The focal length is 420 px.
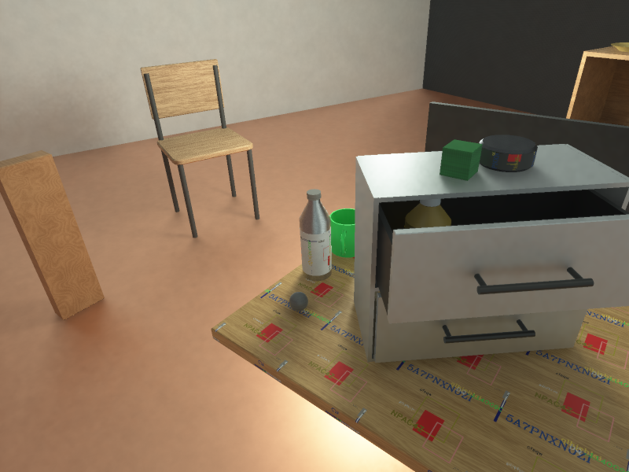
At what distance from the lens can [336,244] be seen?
103.7 centimetres

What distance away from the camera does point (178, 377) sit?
4.943 ft

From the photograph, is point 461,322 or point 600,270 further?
point 461,322

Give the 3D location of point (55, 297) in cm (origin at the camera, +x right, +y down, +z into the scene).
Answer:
(-106.7, 25.4, 173.5)

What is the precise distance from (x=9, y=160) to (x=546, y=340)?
174.7cm

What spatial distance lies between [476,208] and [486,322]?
7.49 inches

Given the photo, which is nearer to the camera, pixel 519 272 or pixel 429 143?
pixel 519 272

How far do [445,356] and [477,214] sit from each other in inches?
10.03

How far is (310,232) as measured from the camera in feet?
2.95

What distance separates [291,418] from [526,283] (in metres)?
1.02

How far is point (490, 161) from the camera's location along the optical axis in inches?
25.69

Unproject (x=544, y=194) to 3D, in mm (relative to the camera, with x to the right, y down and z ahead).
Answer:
(383, -69, 701)

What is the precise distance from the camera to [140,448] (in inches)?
50.19

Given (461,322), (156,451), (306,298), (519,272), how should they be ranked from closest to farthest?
(519,272) → (461,322) → (306,298) → (156,451)

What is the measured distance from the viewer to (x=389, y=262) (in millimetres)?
574

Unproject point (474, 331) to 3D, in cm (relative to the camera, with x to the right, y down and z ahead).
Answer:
(27.2, 16.2, 71.5)

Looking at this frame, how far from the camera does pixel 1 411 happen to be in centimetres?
140.8

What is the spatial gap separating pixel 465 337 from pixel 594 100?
1639 mm

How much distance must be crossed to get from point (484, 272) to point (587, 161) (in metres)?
0.29

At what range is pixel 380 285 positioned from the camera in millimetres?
654

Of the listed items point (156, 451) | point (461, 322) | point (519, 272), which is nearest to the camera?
point (519, 272)

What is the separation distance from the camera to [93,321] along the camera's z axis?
1.78 m
